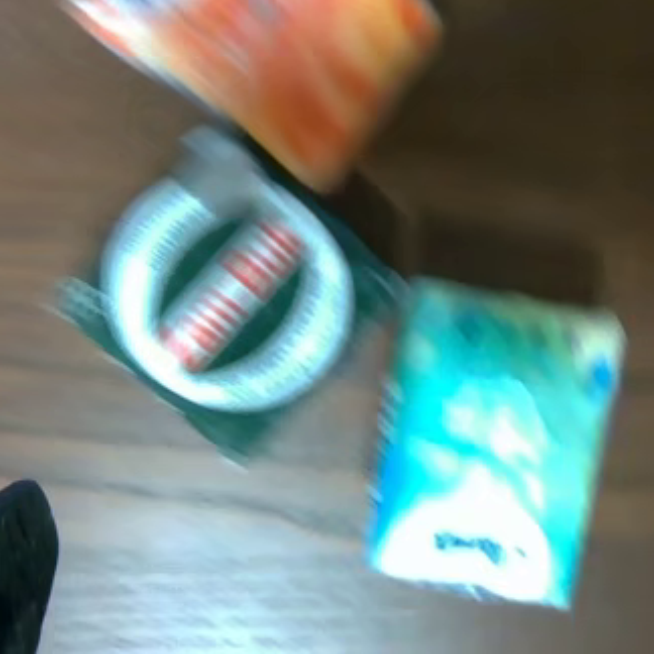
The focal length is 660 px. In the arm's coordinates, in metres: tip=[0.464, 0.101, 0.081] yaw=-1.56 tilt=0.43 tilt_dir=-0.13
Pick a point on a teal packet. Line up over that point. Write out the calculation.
Teal packet: at (489, 443)
Going straight down, the gripper lands at: (351, 409)
Error right in the image ≈ 0.033 m
Error up in the image ≈ -0.002 m
Image right, in the arm's axes = (cos(yaw), sin(yaw)) = (cos(-1.56), sin(-1.56)) = (0.011, -1.000)
Image up, in the arm's axes = (-sin(yaw), cos(yaw)) = (1.000, 0.011)
Move = error right * image right + error up * image up = 0.033 * (0.011, -1.000) + (-0.002) * (1.000, 0.011) = (-0.002, -0.033) m
Goal = tip + move = (0.464, 0.101) + (-0.002, -0.033) = (0.462, 0.068) m
Distance to move = sqrt((-0.002)^2 + (-0.033)^2) = 0.033 m
Lined up before moving (within 0.02 m)? 0.033 >= 0.02, so no
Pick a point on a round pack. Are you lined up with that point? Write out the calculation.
Round pack: at (227, 295)
Going straight down, the gripper lands at: (351, 409)
Error right in the image ≈ -0.031 m
Error up in the image ≈ 0.032 m
Image right, in the arm's axes = (cos(yaw), sin(yaw)) = (cos(-1.56), sin(-1.56)) = (0.011, -1.000)
Image up, in the arm's axes = (-sin(yaw), cos(yaw)) = (1.000, 0.011)
Move = error right * image right + error up * image up = -0.031 * (0.011, -1.000) + 0.032 * (1.000, 0.011) = (0.032, 0.031) m
Goal = tip + move = (0.464, 0.101) + (0.032, 0.031) = (0.496, 0.132) m
Distance to move = sqrt(0.032^2 + 0.031^2) = 0.045 m
Lined up (within 0.02 m)? 0.045 >= 0.02, so no
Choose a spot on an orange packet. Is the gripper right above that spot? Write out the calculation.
Orange packet: at (261, 39)
Going straight down, the gripper lands at: (351, 409)
Error right in the image ≈ -0.020 m
Error up in the image ≈ 0.086 m
Image right, in the arm's axes = (cos(yaw), sin(yaw)) = (cos(-1.56), sin(-1.56)) = (0.011, -1.000)
Image up, in the arm's axes = (-sin(yaw), cos(yaw)) = (1.000, 0.011)
Move = error right * image right + error up * image up = -0.020 * (0.011, -1.000) + 0.086 * (1.000, 0.011) = (0.086, 0.021) m
Goal = tip + move = (0.464, 0.101) + (0.086, 0.021) = (0.550, 0.122) m
Distance to move = sqrt(0.086^2 + 0.021^2) = 0.089 m
Lined up (within 0.02 m)? 0.089 >= 0.02, so no
